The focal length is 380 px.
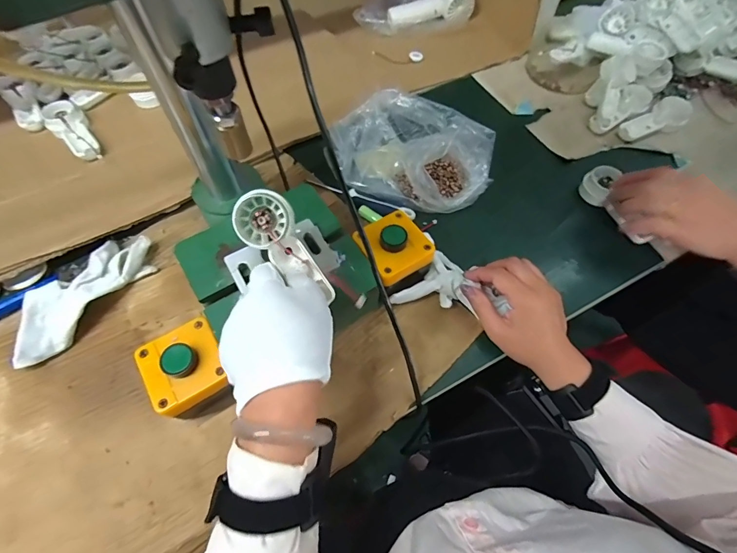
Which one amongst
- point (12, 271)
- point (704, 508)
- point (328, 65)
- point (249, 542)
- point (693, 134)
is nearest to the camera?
point (249, 542)

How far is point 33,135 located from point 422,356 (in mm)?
600

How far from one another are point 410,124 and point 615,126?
30.5cm

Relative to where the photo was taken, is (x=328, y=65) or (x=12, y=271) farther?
(x=328, y=65)

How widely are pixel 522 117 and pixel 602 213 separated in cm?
19.1

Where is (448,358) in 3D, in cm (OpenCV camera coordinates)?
(8.5, 8.8, 40.4)

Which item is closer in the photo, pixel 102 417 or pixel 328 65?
pixel 102 417

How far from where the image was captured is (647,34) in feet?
1.898

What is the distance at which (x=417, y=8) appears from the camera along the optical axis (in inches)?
26.10

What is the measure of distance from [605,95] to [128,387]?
0.722 meters

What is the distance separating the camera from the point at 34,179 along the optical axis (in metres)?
0.489

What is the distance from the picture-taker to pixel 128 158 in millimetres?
503

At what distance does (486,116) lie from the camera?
0.597 m

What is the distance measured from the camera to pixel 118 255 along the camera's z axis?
0.430m

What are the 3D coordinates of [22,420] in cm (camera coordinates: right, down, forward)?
(-33.4, 13.8, 36.3)

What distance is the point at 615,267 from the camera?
1.587 feet

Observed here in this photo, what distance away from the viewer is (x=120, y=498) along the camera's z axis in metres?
0.336

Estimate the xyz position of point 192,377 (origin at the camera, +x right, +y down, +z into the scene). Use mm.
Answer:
(-157, 90, 337)

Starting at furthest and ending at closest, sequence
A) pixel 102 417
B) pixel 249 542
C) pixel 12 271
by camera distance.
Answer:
pixel 12 271, pixel 102 417, pixel 249 542

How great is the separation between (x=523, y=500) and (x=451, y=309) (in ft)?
0.639

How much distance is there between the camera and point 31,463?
34.7cm

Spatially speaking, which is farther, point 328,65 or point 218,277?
point 328,65

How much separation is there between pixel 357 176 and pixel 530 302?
0.270 m
